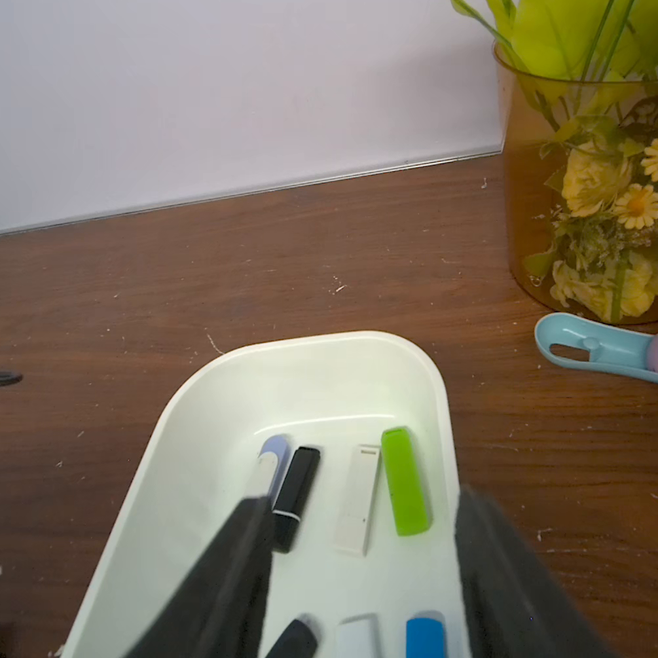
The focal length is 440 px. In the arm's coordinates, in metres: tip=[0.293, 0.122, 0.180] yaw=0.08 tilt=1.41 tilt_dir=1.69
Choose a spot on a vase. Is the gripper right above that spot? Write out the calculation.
Vase: pixel (633, 162)
Where the gripper would land: below the picture
Gap right in the picture ≈ 0.151 m
Gap up in the picture ≈ 0.186 m
Picture right, in the arm's axes = (cos(yaw), sin(yaw)) = (cos(0.08), sin(0.08)) = (0.997, 0.080)
Picture up, in the arm's axes = (-sin(yaw), cos(yaw)) = (-0.080, 0.997)
Move = gap right · picture right + gap up · picture up = 0.151 · (0.997, 0.080) + 0.186 · (-0.080, 0.997) = (0.136, 0.198) m
New position = tip + move = (0.293, 0.122) + (0.136, 0.198) = (0.429, 0.320) m
Distance to move = √(0.136² + 0.198²) = 0.240 m
Lined up (within 0.02 m)? 0.240 ≥ 0.02, so no
